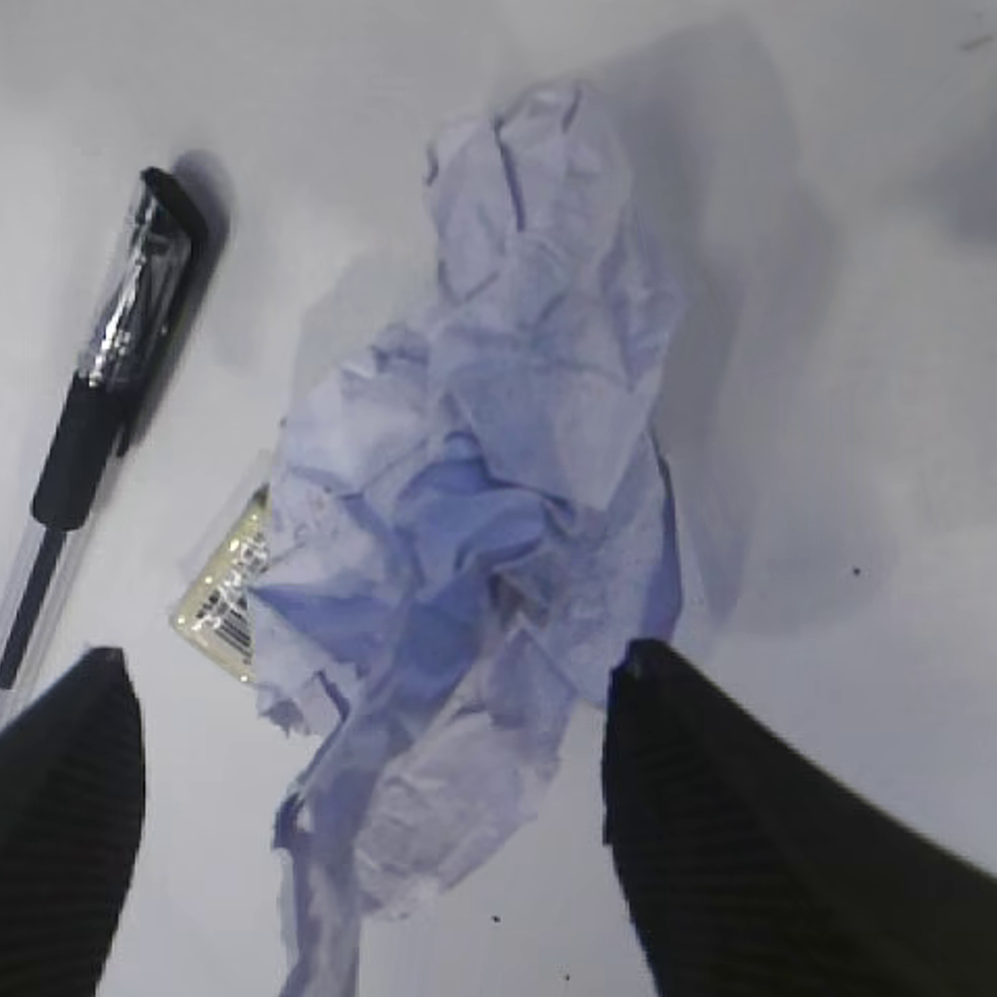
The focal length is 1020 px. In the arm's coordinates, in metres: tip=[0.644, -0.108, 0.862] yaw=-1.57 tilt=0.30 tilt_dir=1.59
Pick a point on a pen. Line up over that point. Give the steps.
Pen: at (119, 364)
Where the gripper would land: (367, 672)
Error right in the picture ~ -0.060 m
Error up in the picture ~ 0.014 m
Picture right, in the arm's axes = (cos(yaw), sin(yaw)) = (cos(-1.57), sin(-1.57)) = (0.001, -1.000)
Picture up, in the arm's axes = (-sin(yaw), cos(yaw)) = (1.000, 0.001)
Move = error right * picture right + error up * picture up = -0.060 * (0.001, -1.000) + 0.014 * (1.000, 0.001) = (0.014, 0.060) m
Target = tip + move = (0.644, -0.108) + (0.014, 0.060) = (0.658, -0.048) m
Length of the move = sqrt(0.014**2 + 0.060**2) = 0.062 m
Lined up to begin with (within 0.02 m)? 0.062 >= 0.02, so no
